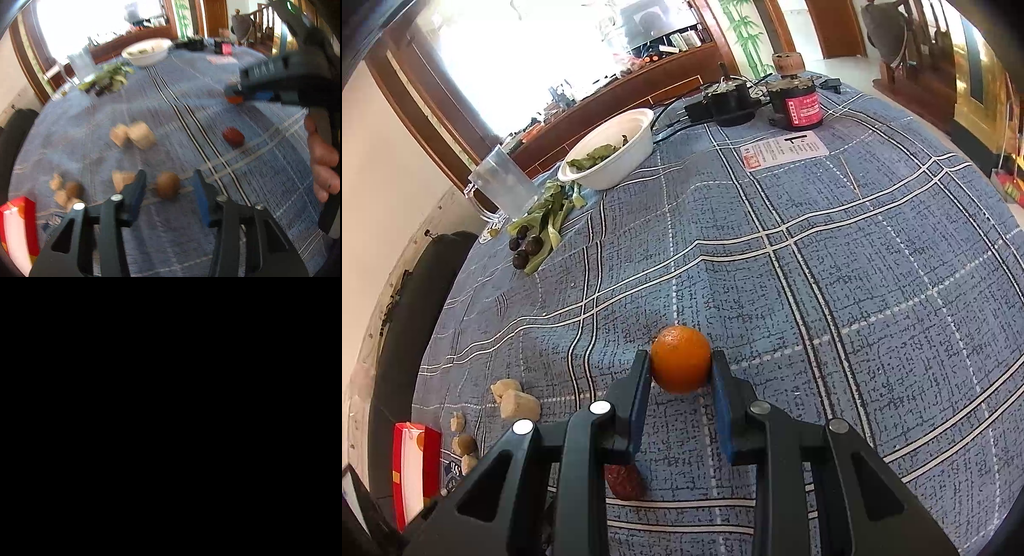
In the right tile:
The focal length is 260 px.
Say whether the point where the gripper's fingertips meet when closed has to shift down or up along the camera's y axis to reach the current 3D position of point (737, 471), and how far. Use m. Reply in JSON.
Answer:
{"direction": "down", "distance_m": 0.047}

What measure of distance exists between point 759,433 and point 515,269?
1.192 feet

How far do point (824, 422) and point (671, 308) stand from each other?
11.0 centimetres

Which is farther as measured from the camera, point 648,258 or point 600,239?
point 600,239

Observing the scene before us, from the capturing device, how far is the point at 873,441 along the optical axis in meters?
0.078

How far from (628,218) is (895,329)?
236mm

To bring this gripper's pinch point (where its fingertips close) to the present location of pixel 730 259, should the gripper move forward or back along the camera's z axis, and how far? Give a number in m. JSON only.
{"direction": "forward", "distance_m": 0.039}

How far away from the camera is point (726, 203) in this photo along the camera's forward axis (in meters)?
0.201

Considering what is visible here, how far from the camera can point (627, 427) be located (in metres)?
0.070

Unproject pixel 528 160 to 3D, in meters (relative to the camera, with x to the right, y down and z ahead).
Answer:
(-0.664, -0.561, 0.913)

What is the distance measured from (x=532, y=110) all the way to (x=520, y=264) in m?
1.151

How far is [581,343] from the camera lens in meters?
0.181

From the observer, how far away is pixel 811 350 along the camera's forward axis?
0.116 m

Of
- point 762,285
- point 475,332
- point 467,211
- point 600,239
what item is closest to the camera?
point 762,285

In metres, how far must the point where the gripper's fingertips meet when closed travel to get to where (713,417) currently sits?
0.033

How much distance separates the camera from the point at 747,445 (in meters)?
0.063

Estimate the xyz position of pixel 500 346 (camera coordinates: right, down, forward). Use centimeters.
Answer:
(-19.5, 6.2, 23.1)

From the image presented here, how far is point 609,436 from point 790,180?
20.9cm

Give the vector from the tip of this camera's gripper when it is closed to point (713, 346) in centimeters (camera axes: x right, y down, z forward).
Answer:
(1.7, -0.6, 0.9)

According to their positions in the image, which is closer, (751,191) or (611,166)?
(751,191)

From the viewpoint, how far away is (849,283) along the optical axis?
0.406 feet

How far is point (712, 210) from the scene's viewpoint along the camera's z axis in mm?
202

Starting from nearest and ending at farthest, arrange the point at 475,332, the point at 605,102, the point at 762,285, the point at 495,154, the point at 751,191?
the point at 762,285 → the point at 751,191 → the point at 475,332 → the point at 495,154 → the point at 605,102

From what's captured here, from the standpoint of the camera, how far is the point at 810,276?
0.138 m

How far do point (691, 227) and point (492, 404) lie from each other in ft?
0.818

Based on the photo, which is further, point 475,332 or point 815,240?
point 475,332

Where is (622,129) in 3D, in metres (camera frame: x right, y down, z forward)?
(-0.081, -0.226, 0.317)
